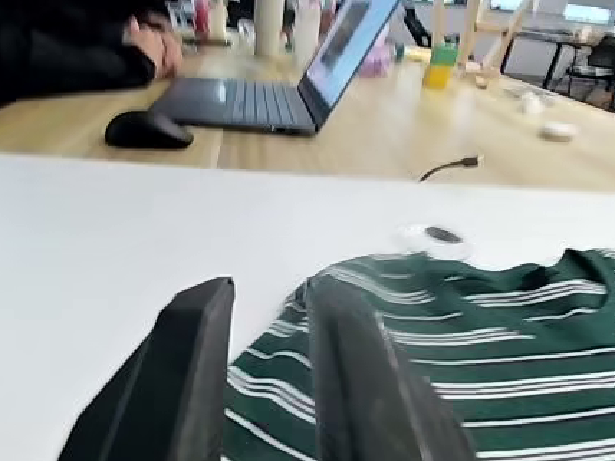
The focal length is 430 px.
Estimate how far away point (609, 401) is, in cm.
20.4
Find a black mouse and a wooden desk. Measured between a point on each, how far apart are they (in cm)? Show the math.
Black mouse: at (144, 131), depth ~ 45.9 cm
Wooden desk: at (533, 145), depth ~ 60.0 cm
Gap across the image ~ 50.0 cm
Depth gap = 60.0 - 45.9 = 14.1 cm
Straight-line distance = sqrt(gap across the image**2 + depth gap**2) = sqrt(50.0**2 + 14.1**2) = 52.0 cm
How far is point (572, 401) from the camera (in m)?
0.202
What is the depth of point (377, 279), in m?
0.268
